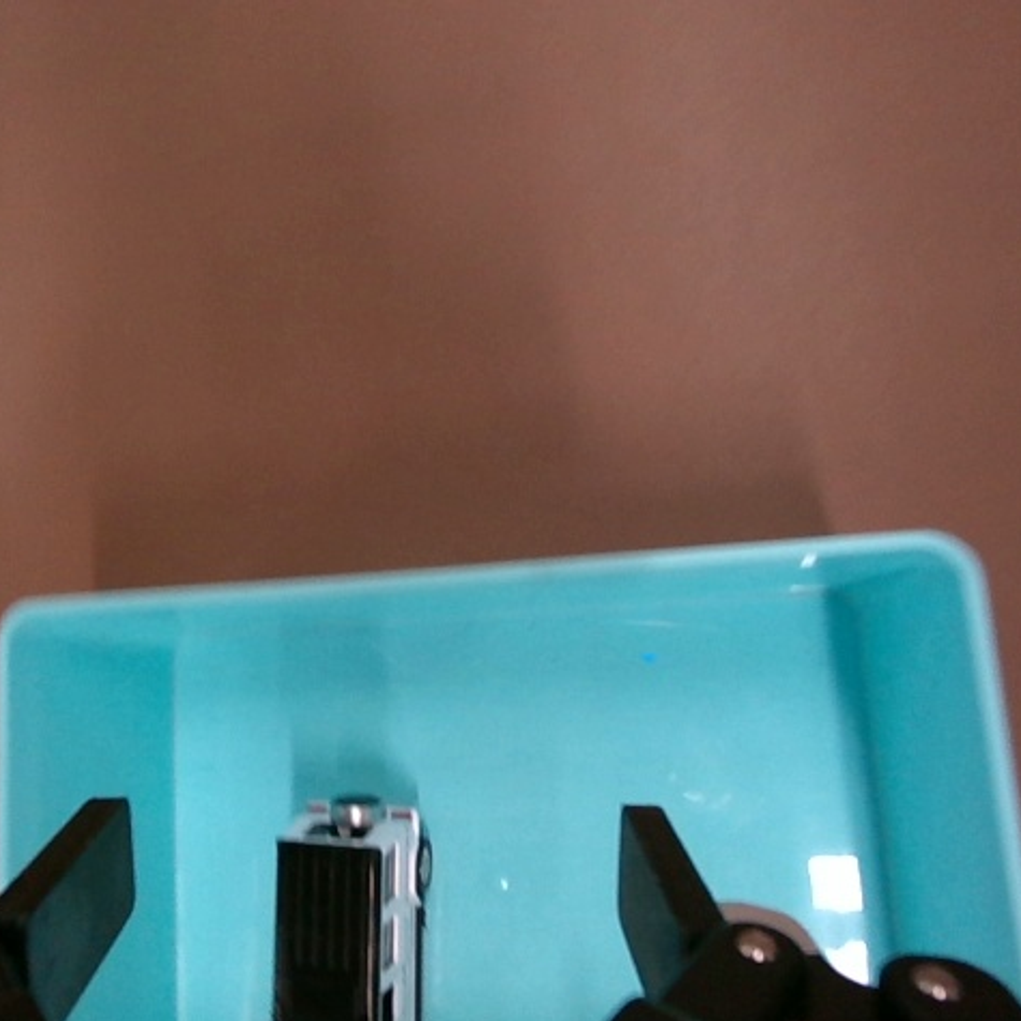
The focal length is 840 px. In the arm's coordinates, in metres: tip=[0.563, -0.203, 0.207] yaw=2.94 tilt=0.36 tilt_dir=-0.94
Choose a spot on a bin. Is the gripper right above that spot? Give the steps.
Bin: pixel (497, 590)
Where the gripper would land: (535, 711)
Error right in the image ≈ 0.000 m
Error up in the image ≈ 0.050 m
Image right, in the arm's axes = (cos(yaw), sin(yaw)) = (cos(2.94), sin(2.94)) = (-0.980, 0.200)
Image up, in the arm's axes = (-sin(yaw), cos(yaw)) = (-0.200, -0.980)
Move = error right × image right + error up × image up = 0.000 × (-0.980, 0.200) + 0.050 × (-0.200, -0.980) = (-0.010, -0.049) m
New position = tip + move = (0.563, -0.203) + (-0.010, -0.049) = (0.553, -0.252) m
Length of the move = √((-0.010)² + (-0.049)²) = 0.050 m
Lined up (within 0.02 m)? 0.050 ≥ 0.02, so no
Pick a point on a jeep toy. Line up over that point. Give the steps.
Jeep toy: pixel (353, 918)
Where the gripper would land: (535, 711)
Error right in the image ≈ -0.059 m
Error up in the image ≈ -0.068 m
Image right, in the arm's axes = (cos(yaw), sin(yaw)) = (cos(2.94), sin(2.94)) = (-0.980, 0.200)
Image up, in the arm's axes = (-sin(yaw), cos(yaw)) = (-0.200, -0.980)
Move = error right × image right + error up × image up = -0.059 × (-0.980, 0.200) + (-0.068) × (-0.200, -0.980) = (0.071, 0.055) m
New position = tip + move = (0.563, -0.203) + (0.071, 0.055) = (0.634, -0.148) m
Length of the move = √(0.071² + 0.055²) = 0.090 m
Lined up before the move (within 0.02 m)? 0.090 ≥ 0.02, so no
